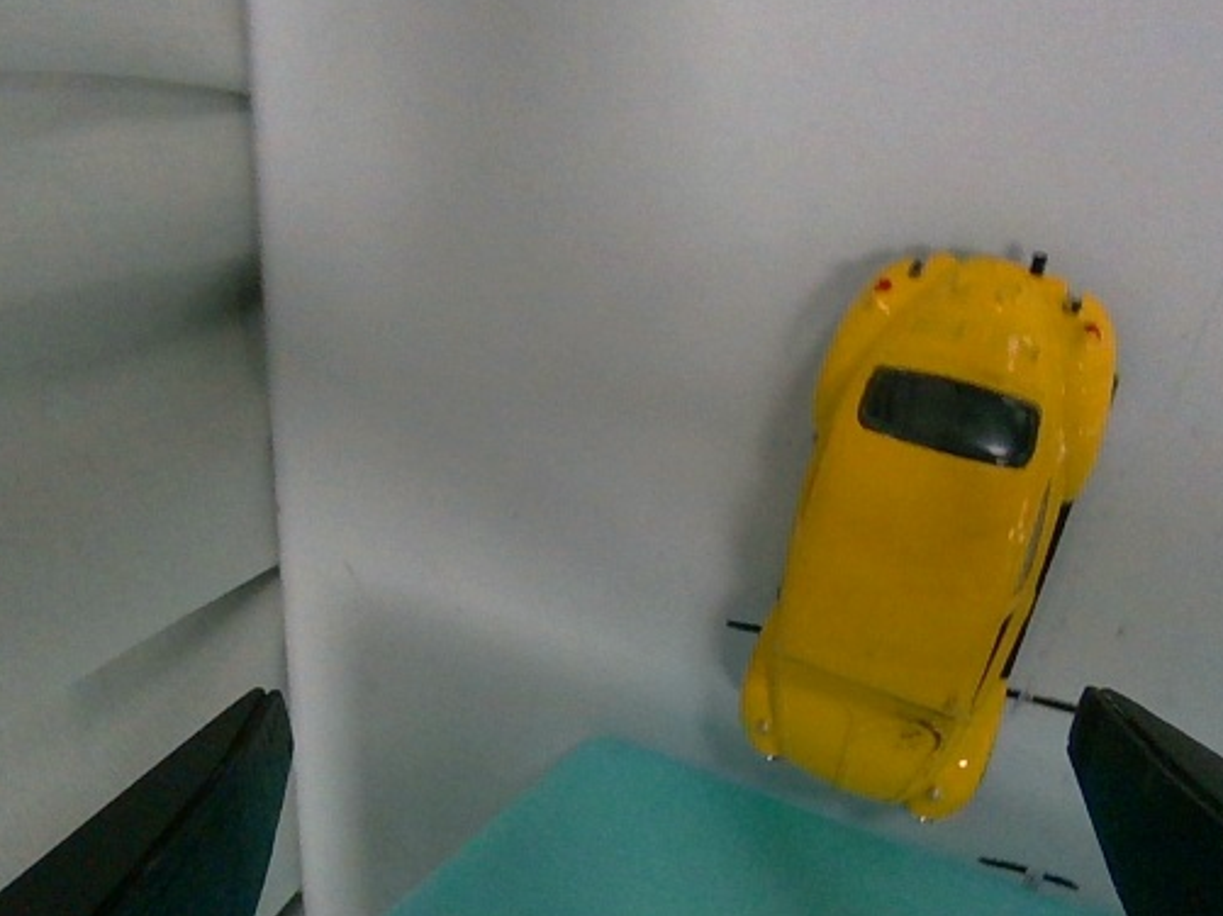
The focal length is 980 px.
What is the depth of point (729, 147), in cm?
18.8
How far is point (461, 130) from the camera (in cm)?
21.3
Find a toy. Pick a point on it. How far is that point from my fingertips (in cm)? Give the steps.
Where the fingertips would meet: pixel (662, 696), depth ≈ 10.2 cm
Toy: pixel (931, 522), depth ≈ 15.4 cm
Ahead = object depth - fingertip depth = 15.4 - 10.2 = 5.2 cm
Right of the fingertips ≈ 4.7 cm
Down from the fingertips ≈ -1.6 cm
Straight-line distance = √(ahead² + right² + down²) = √(5.2² + 4.7² + (-1.6)²) = 7.2 cm
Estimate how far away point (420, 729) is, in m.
0.275
